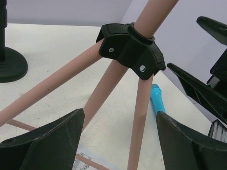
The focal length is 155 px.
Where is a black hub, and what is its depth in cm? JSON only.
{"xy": [131, 47], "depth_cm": 12.8}
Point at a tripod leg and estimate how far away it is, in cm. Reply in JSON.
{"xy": [139, 125], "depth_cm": 16.4}
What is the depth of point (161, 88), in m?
0.682
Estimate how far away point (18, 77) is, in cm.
35.6
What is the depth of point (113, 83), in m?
0.165
